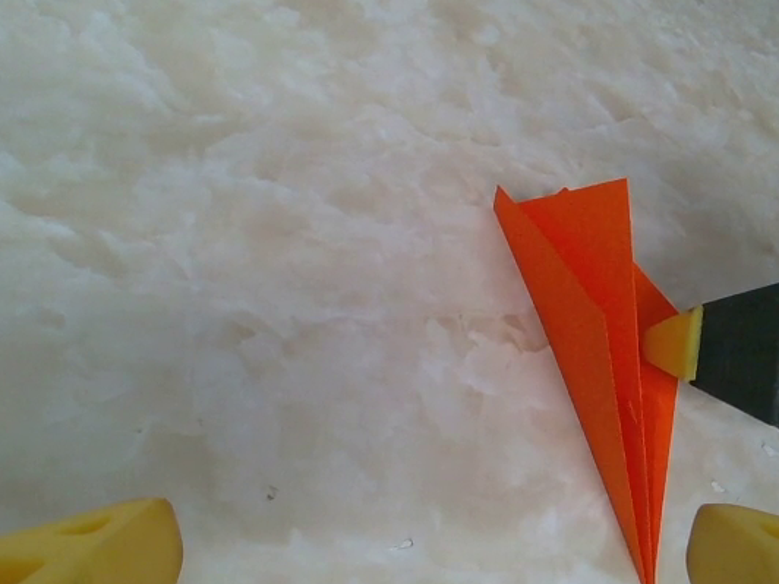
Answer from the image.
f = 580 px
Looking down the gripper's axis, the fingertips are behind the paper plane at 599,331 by 16 cm.
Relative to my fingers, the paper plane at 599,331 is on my right.
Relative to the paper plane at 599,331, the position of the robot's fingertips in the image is lower.
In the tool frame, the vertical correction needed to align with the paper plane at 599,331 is 5 cm down.
